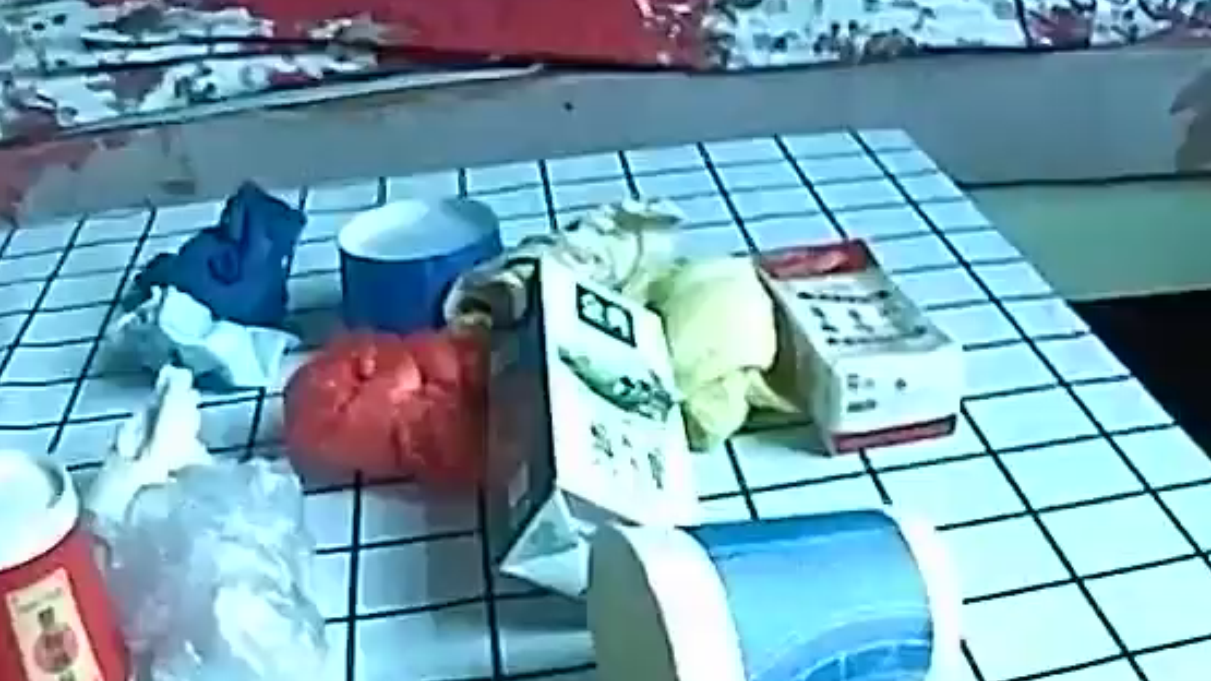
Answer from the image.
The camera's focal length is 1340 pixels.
If the blue rag is struck on the side facing away from the blue cup near (780, 636), which way does it get knocked from the camera's view, right or left?
right
If a robot asked for the item further right, in the camera's view, chose wrongly, which did it take, the blue cup near (780, 636) or the red wad near (391, 411)?
the red wad
Would taping a card over the left half of the image leave the small box near (867, 341) mostly uncovered?
yes
If a divider is placed between the red wad near (391, 411) and the red cup near (20, 625), on which side of it in the image does the red cup near (20, 625) end up, right or left?
left
